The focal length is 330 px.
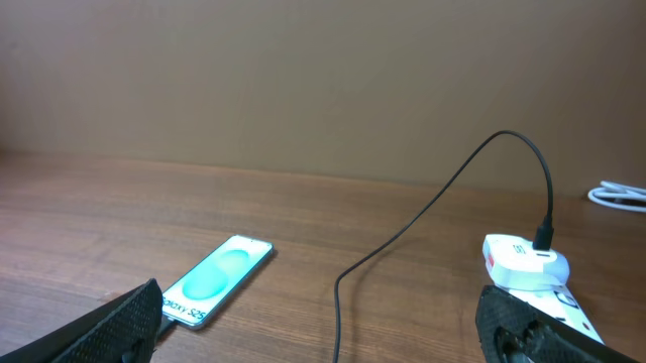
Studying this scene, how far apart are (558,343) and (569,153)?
60.2 cm

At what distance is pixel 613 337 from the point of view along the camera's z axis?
0.999 feet

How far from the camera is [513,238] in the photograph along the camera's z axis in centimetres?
35.4

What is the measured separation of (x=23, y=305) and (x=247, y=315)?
245 mm

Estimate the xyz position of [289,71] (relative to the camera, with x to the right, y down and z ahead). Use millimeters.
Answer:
(-55, -198, 591)

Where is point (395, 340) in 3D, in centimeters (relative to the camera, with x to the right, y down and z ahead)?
(7.0, 14.9, 30.3)

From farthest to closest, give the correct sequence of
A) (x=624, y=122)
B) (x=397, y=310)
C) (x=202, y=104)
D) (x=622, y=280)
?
(x=202, y=104) > (x=624, y=122) > (x=622, y=280) > (x=397, y=310)

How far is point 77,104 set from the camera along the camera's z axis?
0.742 meters

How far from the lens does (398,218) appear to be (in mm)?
503

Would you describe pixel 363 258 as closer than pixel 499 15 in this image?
Yes

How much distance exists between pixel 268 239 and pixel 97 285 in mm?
207

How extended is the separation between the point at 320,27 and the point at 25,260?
53.9 centimetres

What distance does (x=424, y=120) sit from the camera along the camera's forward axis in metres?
0.570

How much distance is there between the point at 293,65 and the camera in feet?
1.919

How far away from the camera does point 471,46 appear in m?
0.504

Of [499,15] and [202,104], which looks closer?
[499,15]

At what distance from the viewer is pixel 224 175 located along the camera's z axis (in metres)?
0.667

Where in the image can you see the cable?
(402, 233)
